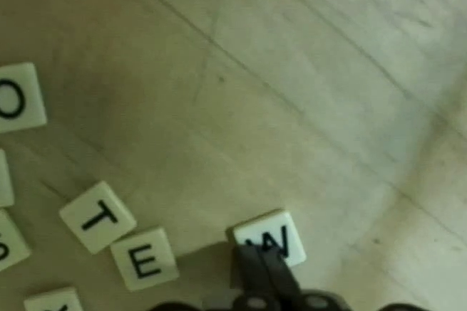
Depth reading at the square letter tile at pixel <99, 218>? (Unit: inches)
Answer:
I'd estimate 7 inches.
